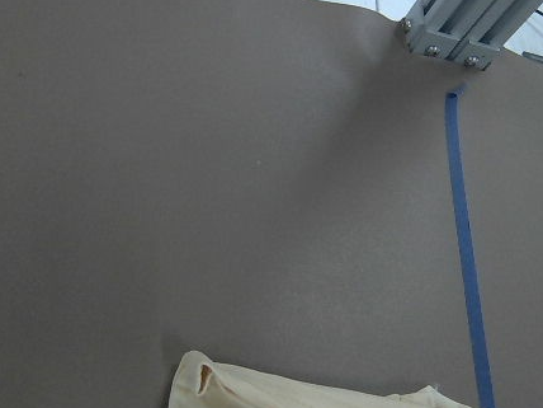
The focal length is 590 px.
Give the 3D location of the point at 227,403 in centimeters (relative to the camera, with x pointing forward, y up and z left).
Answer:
(27.8, -9.5, 2.1)

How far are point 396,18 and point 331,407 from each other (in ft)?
1.43

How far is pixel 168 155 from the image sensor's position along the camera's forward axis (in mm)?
332

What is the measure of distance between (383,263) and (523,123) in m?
0.18

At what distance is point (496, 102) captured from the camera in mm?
436

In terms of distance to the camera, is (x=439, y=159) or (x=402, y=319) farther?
(x=439, y=159)

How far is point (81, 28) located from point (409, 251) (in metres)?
0.23

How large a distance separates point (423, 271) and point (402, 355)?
5.5 cm

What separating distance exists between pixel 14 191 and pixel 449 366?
9.78 inches

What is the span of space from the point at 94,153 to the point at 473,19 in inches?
10.22

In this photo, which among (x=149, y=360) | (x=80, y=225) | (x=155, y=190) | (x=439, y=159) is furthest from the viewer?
(x=439, y=159)

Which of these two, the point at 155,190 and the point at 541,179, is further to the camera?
the point at 541,179

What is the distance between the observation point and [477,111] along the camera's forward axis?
425mm

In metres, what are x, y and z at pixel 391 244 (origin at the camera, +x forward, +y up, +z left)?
(0.350, -0.024, -0.071)

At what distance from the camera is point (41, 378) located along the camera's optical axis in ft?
0.85

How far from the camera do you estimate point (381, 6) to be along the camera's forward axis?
0.60 metres

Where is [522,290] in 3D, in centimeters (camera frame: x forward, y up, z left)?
(36.5, -5.3, -15.4)

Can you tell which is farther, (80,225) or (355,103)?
(355,103)

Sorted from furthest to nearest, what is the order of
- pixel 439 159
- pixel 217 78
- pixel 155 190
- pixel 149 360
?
pixel 439 159 > pixel 217 78 > pixel 155 190 > pixel 149 360

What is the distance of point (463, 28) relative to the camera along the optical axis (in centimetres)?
40.4

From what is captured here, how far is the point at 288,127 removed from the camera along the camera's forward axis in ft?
1.20

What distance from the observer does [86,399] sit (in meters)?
0.26

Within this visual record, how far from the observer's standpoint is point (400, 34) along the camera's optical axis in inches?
16.98
